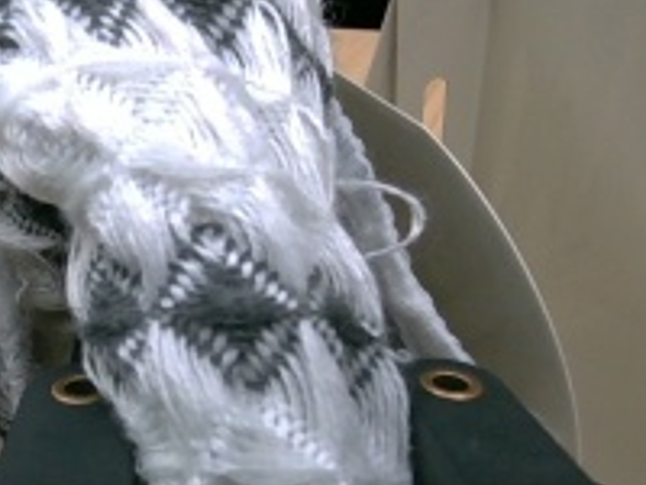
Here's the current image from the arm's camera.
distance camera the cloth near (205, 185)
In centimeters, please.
Roughly 7.3 centimetres
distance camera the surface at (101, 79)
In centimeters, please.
Roughly 7.7 centimetres
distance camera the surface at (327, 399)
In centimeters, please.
Roughly 7.0 centimetres
